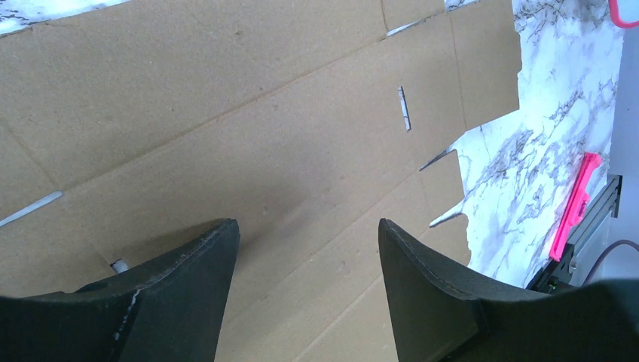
Figure out the distance from the fingertips to the corrugated paper box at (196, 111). Use millimetres. Digits only.
68
